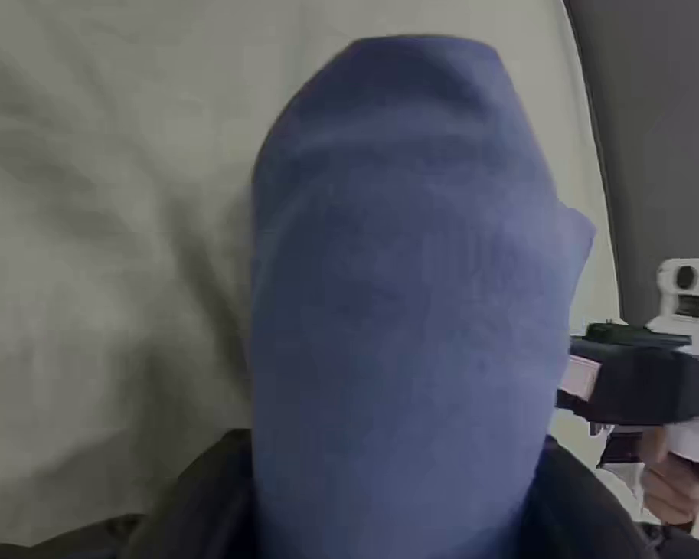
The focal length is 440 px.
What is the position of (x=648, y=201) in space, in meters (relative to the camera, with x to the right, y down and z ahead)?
(0.655, -0.162, 0.794)

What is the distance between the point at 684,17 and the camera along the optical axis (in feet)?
2.34

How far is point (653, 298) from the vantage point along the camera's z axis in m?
0.78

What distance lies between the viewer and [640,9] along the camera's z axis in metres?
0.79

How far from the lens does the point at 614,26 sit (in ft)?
2.74

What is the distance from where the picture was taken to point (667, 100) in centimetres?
75.6

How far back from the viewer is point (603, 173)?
2.824 feet

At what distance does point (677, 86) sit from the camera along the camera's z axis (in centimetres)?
73.8

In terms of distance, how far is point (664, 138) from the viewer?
76.5cm

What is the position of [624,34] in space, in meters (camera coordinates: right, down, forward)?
(0.681, -0.608, 0.819)

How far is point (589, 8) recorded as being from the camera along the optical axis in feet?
2.88
